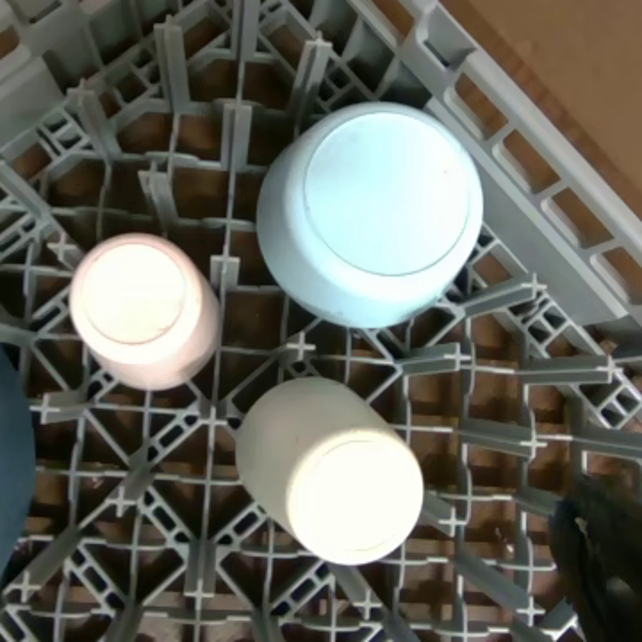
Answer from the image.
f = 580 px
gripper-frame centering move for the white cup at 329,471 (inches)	right by 1, then down by 3
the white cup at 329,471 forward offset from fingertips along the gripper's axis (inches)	4
